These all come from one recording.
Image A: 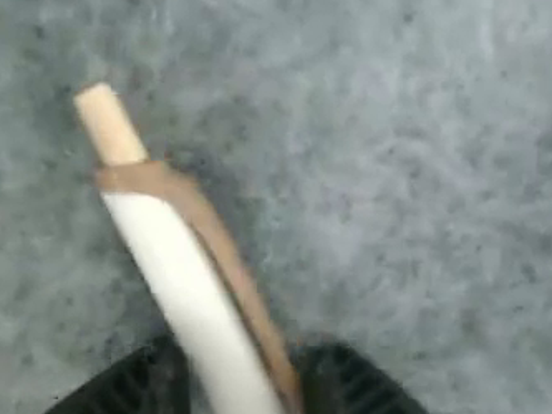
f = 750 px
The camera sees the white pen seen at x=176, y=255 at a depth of 110mm.
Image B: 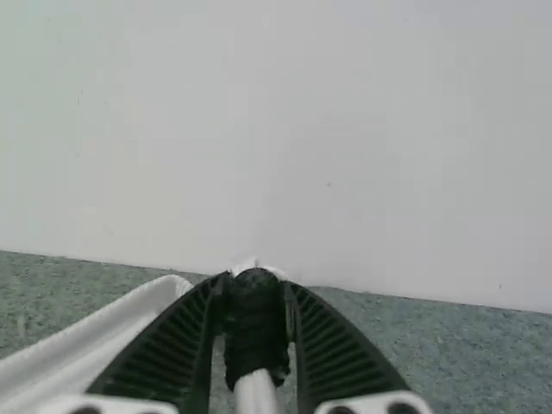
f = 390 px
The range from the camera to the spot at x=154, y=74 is 369mm.
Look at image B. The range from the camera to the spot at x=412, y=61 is 364mm.
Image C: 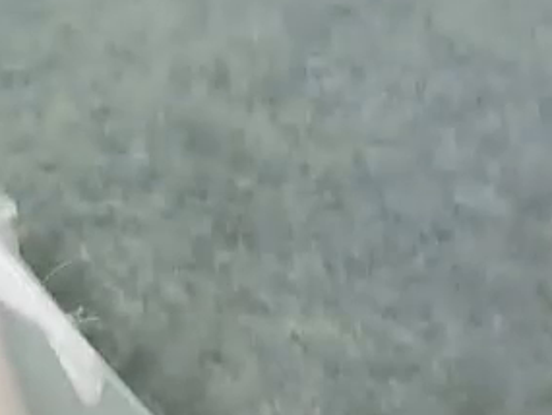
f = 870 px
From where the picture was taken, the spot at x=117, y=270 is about 247mm away.
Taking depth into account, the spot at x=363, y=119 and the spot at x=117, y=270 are 104mm apart.
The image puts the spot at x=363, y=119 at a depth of 304mm.
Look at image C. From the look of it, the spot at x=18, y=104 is 304mm from the camera.
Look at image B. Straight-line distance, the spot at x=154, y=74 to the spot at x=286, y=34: 129mm.
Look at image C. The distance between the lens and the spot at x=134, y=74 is 318mm.
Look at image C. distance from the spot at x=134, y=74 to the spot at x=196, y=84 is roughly 21mm
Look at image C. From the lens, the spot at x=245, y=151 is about 290mm away.
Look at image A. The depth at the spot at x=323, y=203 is 117mm.
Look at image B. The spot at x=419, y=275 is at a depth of 481mm.
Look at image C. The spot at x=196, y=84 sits 315mm from the camera.
